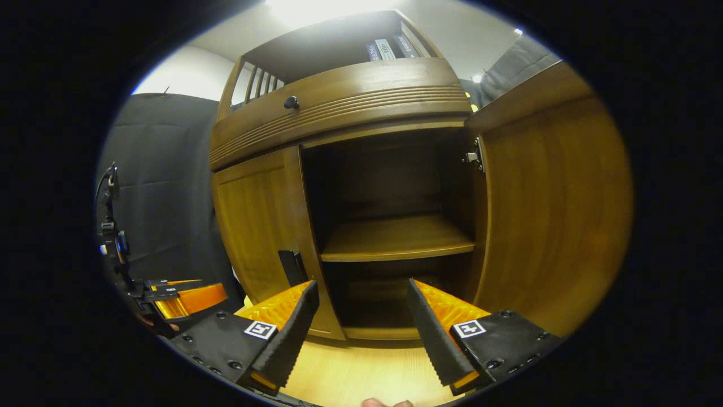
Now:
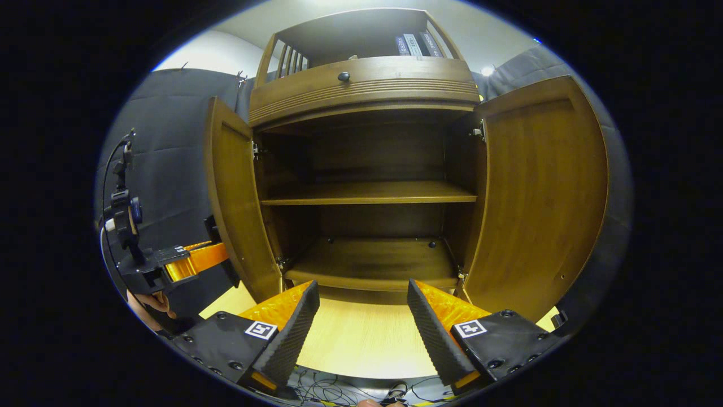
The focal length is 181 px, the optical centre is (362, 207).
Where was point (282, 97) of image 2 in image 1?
[236, 135]
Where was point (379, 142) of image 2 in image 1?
[362, 172]
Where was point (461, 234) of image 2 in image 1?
[459, 280]
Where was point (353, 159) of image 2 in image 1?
[334, 194]
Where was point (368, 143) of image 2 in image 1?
[349, 175]
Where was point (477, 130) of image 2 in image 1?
[471, 154]
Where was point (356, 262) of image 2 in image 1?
[343, 309]
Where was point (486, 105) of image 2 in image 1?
[478, 117]
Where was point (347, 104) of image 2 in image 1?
[300, 138]
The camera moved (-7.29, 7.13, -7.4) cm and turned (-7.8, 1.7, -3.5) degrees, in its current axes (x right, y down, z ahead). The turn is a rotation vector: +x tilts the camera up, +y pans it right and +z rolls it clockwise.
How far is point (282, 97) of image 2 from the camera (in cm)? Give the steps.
Match in image 1: (236, 135)
Lens distortion: too large to triangulate
Estimated depth: about 32.4 cm
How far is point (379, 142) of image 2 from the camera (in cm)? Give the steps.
Match in image 1: (362, 172)
Lens distortion: too large to triangulate
Estimated depth: about 64.0 cm
